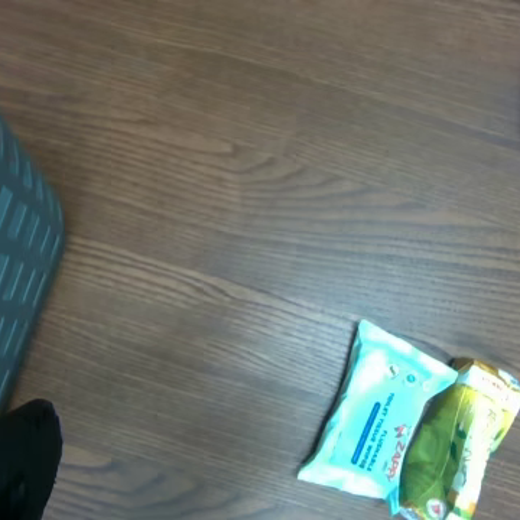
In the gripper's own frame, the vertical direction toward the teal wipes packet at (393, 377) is down.
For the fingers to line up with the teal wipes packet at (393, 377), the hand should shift 7.5 cm to the right.
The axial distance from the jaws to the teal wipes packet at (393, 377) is 22.4 cm.
